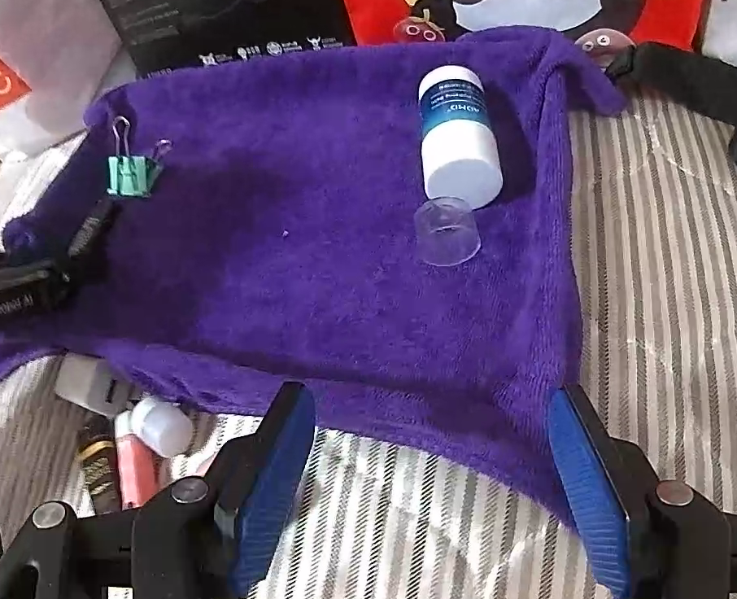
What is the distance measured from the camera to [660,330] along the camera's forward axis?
0.183 metres

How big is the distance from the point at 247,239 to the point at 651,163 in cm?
22.0

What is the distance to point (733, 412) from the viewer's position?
15.6cm

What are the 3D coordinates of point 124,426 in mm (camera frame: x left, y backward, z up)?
(116, -212, -61)

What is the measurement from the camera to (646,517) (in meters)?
0.067

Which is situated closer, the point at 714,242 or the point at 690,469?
the point at 690,469

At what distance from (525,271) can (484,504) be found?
0.099 meters

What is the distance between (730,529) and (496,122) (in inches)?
9.21

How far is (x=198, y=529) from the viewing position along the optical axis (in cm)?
7.3

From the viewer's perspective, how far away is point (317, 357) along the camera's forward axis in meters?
0.215

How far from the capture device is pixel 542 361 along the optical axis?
155 mm

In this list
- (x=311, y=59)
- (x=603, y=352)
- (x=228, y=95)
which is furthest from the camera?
(x=228, y=95)

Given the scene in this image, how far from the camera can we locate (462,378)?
0.631ft

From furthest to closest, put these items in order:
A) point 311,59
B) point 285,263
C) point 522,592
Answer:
point 311,59, point 285,263, point 522,592

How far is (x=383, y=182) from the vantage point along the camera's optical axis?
0.256 m

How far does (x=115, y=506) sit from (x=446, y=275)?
189 mm

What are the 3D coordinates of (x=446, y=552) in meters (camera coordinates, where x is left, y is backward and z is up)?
(-0.026, -0.166, -0.093)

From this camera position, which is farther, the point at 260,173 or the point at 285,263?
the point at 260,173

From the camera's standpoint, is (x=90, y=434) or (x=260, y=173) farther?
(x=260, y=173)

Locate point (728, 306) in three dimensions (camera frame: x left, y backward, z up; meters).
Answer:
(-0.156, -0.178, -0.006)

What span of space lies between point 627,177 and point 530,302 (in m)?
0.108

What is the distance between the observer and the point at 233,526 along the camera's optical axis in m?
0.073

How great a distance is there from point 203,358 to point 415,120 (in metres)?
0.176
